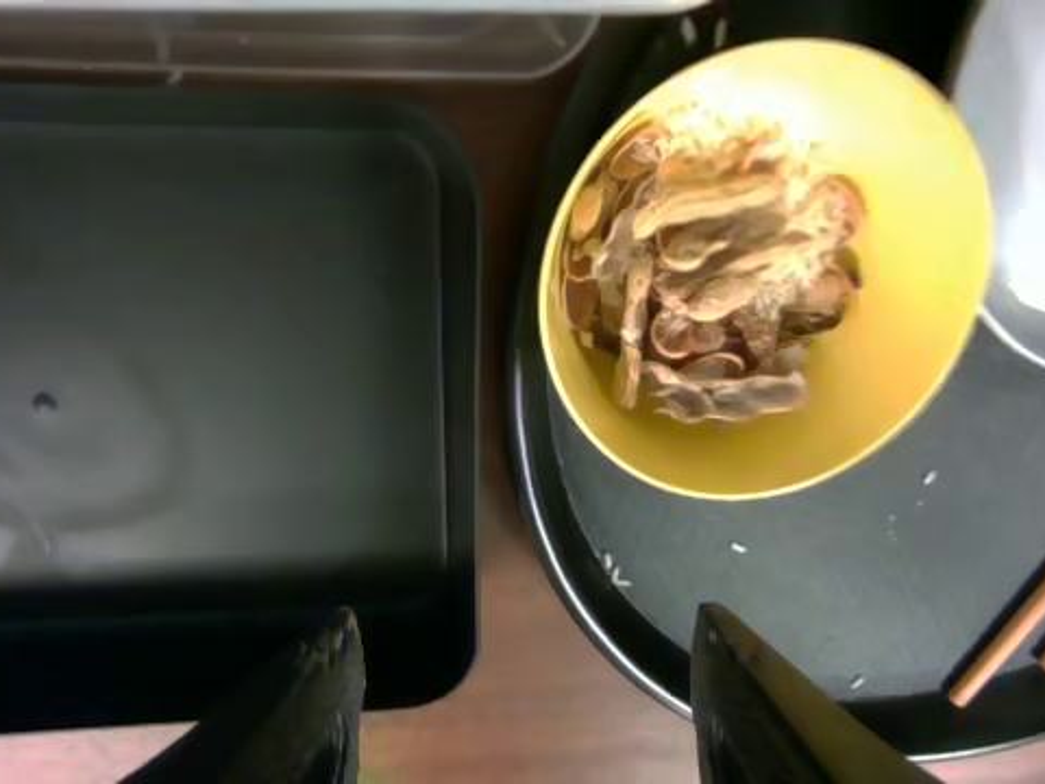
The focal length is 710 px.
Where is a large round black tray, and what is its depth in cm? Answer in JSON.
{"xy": [815, 589], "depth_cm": 28.1}
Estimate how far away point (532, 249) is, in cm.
21.5
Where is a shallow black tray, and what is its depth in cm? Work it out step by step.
Location: (142, 371)
Edge pixels: (156, 92), (156, 719)
Span in pixels = 719 - 92 = 627 px
Actual span ≈ 19.2 cm
Depth = focal length × actual span / span in pixels = 710 × 19.2 / 627 = 21.7 cm
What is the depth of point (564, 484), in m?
0.250
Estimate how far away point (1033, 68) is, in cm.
20.7
